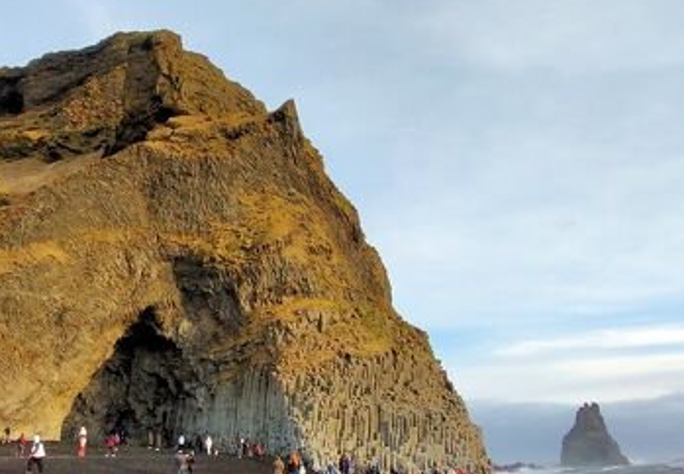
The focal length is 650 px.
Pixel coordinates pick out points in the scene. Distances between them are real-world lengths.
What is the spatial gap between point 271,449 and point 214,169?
2480cm

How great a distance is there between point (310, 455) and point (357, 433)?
17.2 feet

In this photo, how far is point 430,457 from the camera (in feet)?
171

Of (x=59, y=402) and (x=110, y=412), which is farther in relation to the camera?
(x=110, y=412)

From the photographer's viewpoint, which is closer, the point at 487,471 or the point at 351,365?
the point at 351,365

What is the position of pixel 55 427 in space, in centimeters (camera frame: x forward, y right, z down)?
(4534, -2124, 1416)

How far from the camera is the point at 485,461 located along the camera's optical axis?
60.5 metres

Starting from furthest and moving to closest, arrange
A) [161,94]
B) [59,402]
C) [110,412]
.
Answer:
[161,94] > [110,412] > [59,402]

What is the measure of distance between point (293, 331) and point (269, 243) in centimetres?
866

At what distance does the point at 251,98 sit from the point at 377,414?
144 feet

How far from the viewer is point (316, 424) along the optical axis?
44474 mm

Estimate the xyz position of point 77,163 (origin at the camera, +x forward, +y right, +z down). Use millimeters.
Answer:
(60495, -25345, -7082)

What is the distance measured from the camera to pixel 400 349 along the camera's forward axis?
56111mm

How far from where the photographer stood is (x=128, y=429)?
5331cm

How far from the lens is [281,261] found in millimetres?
53607

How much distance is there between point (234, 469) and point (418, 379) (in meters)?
22.0

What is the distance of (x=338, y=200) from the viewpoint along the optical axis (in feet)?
223

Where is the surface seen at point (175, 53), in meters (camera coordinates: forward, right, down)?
(72.48, -18.64, -20.24)

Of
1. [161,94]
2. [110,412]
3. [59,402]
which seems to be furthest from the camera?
[161,94]

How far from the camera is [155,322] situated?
50.6 meters

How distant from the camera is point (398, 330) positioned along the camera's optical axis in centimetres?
6075

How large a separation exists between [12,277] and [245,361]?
17862 mm
